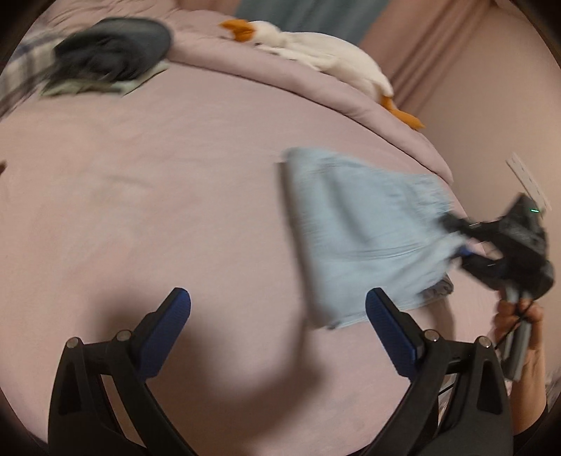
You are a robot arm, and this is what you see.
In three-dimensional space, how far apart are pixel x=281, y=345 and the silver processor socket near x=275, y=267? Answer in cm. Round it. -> can't see any silver processor socket
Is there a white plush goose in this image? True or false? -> true
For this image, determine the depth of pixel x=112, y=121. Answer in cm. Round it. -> 18
